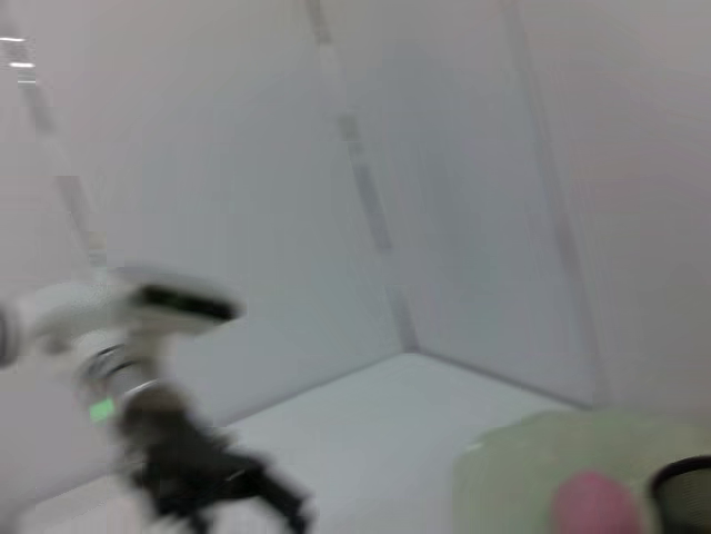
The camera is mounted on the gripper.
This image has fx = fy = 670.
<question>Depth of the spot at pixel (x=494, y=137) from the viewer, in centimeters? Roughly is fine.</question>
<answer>73 centimeters</answer>
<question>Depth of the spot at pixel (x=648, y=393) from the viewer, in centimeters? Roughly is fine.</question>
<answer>67 centimeters</answer>
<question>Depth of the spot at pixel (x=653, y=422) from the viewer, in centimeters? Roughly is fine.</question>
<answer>60 centimeters</answer>
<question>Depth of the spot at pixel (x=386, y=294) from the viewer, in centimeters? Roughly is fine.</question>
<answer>107 centimeters</answer>
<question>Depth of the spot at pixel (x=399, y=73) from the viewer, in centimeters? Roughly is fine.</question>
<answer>84 centimeters</answer>
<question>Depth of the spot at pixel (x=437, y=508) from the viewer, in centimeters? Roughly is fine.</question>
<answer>63 centimeters</answer>
